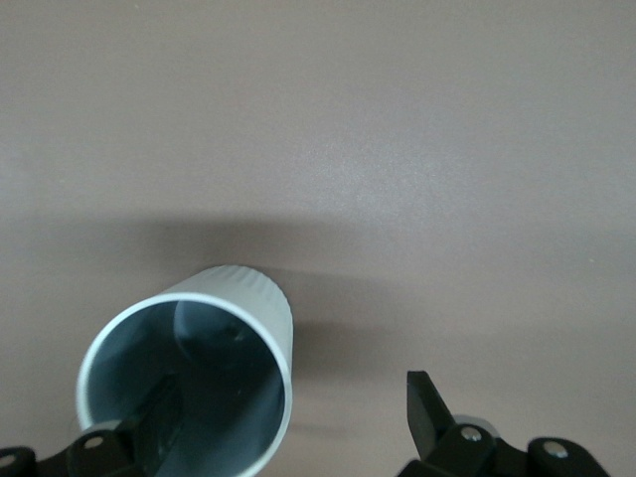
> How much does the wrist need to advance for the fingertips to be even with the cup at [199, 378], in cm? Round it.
6 cm.
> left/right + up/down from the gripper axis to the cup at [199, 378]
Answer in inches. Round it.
Left: 2 in, down: 1 in.
